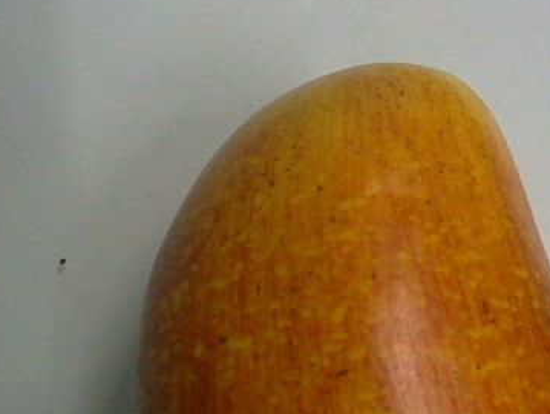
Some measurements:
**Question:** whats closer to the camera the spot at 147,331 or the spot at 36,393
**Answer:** the spot at 147,331

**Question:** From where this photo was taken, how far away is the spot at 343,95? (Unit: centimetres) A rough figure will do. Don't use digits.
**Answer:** seven centimetres

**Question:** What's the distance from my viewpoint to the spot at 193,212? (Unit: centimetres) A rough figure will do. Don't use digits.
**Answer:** seven centimetres

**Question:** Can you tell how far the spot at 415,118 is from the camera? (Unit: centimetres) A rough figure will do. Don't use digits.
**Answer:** seven centimetres

